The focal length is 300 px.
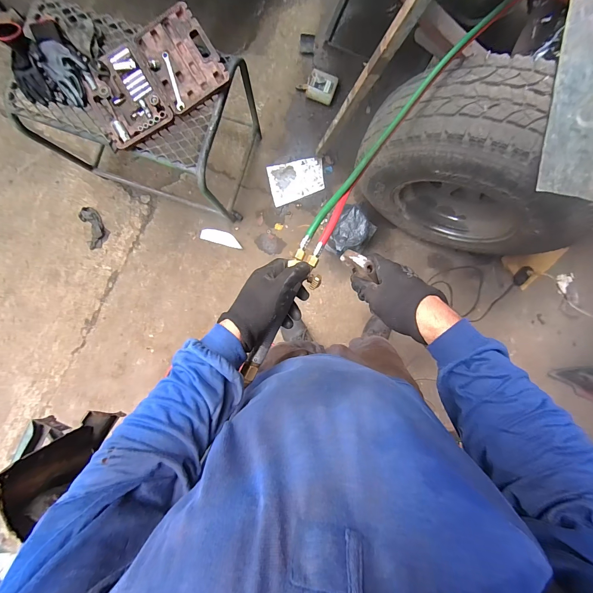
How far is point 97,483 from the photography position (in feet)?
0.974

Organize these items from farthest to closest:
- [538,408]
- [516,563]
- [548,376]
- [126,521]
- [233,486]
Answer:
[548,376]
[538,408]
[126,521]
[233,486]
[516,563]

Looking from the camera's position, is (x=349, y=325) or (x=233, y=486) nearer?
(x=233, y=486)

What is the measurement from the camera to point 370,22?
1.354 m

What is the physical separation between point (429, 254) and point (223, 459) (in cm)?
138.7

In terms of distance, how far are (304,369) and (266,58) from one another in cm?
161.5

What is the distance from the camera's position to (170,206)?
1424 millimetres

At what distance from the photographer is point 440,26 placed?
2.806 ft

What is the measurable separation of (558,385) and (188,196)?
6.885 feet

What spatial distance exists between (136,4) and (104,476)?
81.95 inches

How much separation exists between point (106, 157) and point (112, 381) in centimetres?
108.4

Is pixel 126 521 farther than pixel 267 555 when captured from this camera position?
Yes

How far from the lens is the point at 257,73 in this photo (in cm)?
141.7

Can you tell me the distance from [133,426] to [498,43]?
166.3cm

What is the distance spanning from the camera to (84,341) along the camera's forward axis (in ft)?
4.753

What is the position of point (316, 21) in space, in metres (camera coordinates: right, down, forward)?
(0.093, -1.305, 1.407)

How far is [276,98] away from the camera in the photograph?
141.7cm

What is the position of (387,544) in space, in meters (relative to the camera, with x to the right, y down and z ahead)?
(0.056, 0.152, 0.182)

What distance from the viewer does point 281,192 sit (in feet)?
4.617

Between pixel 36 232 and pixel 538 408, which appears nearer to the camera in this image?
pixel 538 408

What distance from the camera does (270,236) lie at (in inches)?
55.06

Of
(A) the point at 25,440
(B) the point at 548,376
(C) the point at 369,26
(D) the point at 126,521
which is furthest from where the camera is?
(B) the point at 548,376

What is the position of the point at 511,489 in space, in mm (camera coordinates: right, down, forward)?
(220, 197, 303)
